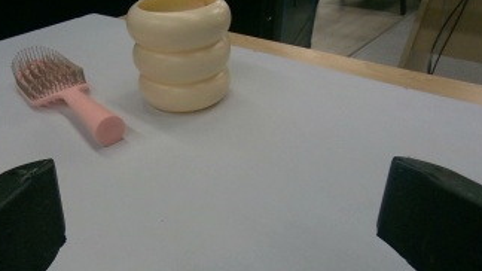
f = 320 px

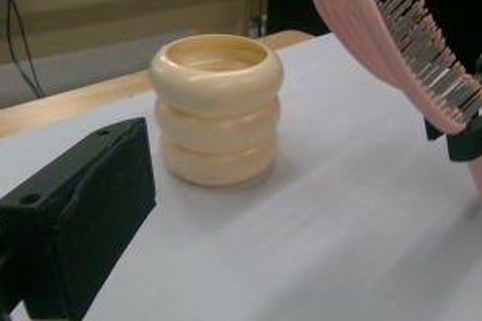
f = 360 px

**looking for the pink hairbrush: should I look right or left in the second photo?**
Right.

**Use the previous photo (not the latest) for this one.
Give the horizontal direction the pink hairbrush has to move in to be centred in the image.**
Right.

